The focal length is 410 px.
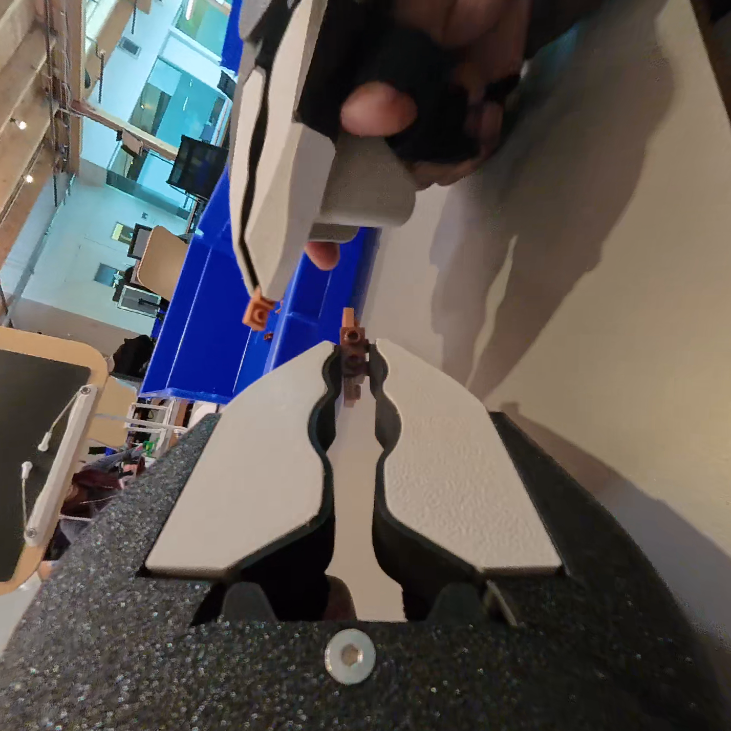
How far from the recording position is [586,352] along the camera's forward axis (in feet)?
0.460

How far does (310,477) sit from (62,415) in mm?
638

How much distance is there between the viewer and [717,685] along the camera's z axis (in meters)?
0.090

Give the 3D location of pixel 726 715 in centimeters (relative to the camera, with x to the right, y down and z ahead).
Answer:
(7.3, 7.2, 8.4)

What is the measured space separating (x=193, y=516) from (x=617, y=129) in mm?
189

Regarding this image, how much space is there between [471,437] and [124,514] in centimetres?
6.8

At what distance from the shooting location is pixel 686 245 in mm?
125

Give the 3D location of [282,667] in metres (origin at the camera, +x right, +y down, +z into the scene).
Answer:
(-0.010, 0.036, 0.047)

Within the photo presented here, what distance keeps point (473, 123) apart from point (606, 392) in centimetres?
12.4

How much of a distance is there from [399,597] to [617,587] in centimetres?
13.4

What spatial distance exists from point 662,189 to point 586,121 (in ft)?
0.183

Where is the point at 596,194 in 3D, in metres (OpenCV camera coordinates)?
(0.085, -0.063, 0.157)

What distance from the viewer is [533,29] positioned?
0.182 meters

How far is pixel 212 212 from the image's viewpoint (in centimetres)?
44.4

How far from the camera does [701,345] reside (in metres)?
0.113

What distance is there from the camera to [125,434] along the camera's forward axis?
1761 millimetres

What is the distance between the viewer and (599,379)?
0.438 feet

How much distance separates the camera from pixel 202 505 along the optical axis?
72 mm
